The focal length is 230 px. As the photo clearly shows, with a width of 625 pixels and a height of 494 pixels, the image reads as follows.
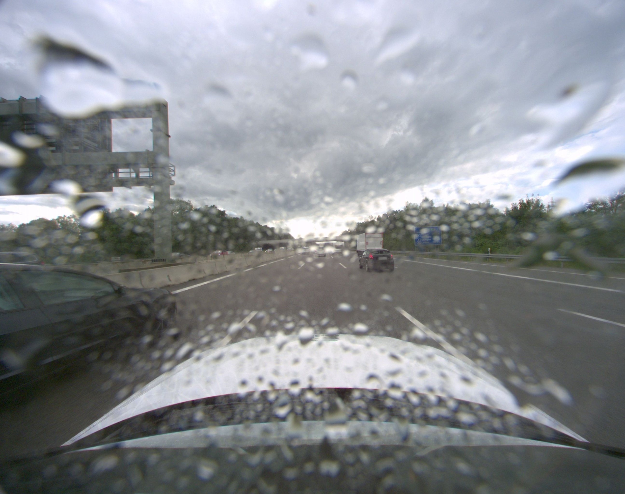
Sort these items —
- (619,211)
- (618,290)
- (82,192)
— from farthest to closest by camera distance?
(619,211)
(82,192)
(618,290)

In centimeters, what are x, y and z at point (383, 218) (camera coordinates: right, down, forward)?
(895, -361, 3155)

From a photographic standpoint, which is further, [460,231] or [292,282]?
[460,231]

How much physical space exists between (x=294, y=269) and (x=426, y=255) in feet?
77.3

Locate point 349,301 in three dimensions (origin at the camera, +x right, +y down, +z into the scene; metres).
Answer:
(0.95, 1.58, 6.77)

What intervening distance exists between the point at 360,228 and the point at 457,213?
34.6 metres

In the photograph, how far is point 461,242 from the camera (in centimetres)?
4524

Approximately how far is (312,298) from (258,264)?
17579 mm

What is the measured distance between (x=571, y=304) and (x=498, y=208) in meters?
50.7

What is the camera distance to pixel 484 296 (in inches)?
284

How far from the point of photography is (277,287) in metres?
9.25

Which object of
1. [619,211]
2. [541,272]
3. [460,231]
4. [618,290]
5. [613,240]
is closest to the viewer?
[618,290]

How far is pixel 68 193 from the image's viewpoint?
1517cm

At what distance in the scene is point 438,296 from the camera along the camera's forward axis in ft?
24.0

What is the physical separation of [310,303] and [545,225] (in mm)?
38194

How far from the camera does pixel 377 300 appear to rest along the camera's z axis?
6751mm

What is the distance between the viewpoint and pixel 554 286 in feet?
27.9

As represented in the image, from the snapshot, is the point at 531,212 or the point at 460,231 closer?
the point at 531,212

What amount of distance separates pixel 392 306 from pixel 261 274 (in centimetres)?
987

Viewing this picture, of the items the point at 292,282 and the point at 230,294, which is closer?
the point at 230,294

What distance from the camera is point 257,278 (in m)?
12.3

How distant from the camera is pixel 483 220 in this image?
45.4 metres

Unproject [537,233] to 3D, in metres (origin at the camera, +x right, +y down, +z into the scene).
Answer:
(27.51, -1.51, 29.10)
